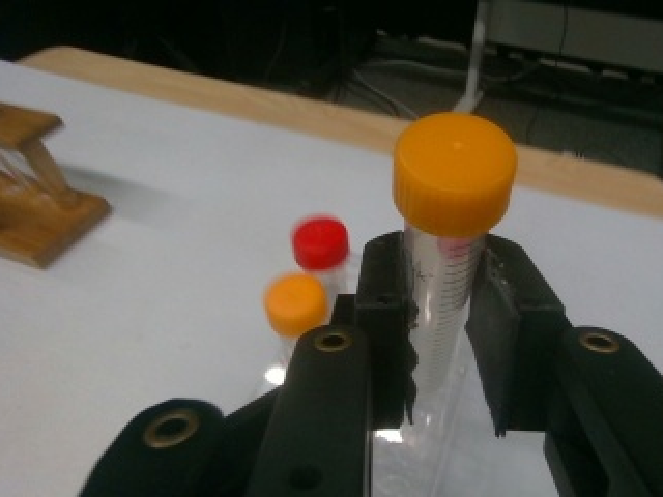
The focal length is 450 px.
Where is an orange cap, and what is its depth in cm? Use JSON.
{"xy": [454, 160], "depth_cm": 6.1}
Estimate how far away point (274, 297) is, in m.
0.15
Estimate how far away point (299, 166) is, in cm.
40.7
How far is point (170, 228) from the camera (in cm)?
34.7
